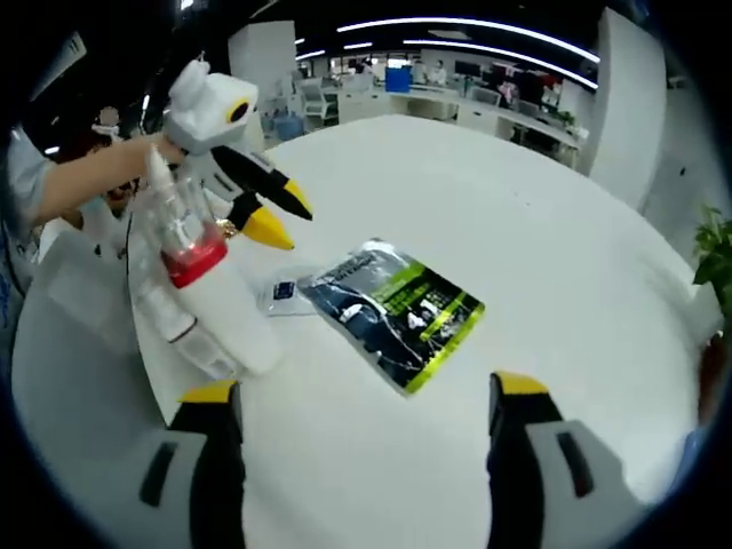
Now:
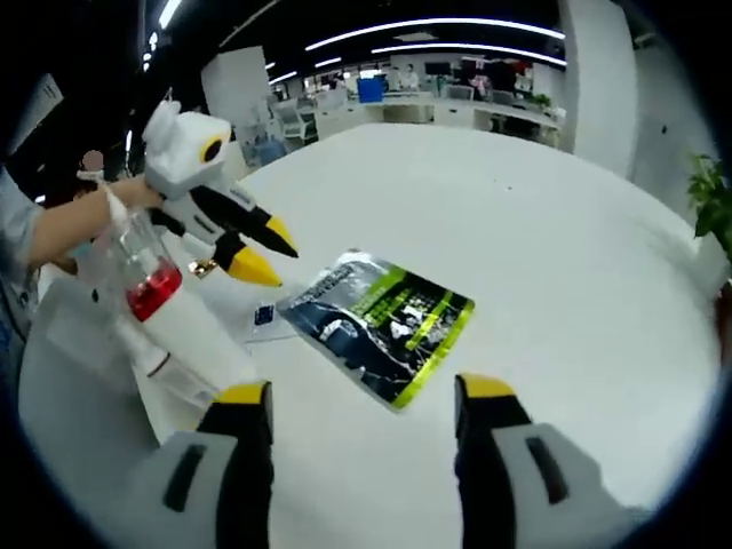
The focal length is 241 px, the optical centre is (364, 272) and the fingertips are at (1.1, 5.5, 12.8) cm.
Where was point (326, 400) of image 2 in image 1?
[342, 380]
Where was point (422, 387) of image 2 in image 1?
[432, 376]
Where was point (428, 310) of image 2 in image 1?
[442, 306]
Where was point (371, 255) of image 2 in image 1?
[393, 247]
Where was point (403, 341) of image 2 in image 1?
[417, 332]
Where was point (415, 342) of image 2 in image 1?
[428, 334]
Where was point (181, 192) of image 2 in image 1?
[203, 150]
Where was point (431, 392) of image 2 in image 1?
[440, 383]
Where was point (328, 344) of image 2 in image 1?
[348, 326]
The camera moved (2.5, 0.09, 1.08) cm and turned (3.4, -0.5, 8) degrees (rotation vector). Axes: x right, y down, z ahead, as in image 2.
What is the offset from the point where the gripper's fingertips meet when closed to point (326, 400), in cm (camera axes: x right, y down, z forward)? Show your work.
In image 1: (342, 380)
Lens distortion: too large to triangulate
Depth ≈ 16.1 cm
Right of the camera ≈ -2.8 cm
Down from the camera ≈ 9.7 cm
From the fingertips = (right, down, depth) - fingertips = (-2.8, 9.7, 16.1) - (1.1, 5.5, 12.8) = (-3.9, 4.2, 3.3) cm
Between the fingers? no
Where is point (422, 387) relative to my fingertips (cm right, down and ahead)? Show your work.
In image 1: (432, 376)
Lens distortion: too large to triangulate
Depth ≈ 15.8 cm
Right of the camera ≈ 4.3 cm
Down from the camera ≈ 8.4 cm
From the fingertips = (right, down, depth) - fingertips = (4.3, 8.4, 15.8) - (1.1, 5.5, 12.8) = (3.2, 2.9, 3.0) cm
Between the fingers? no
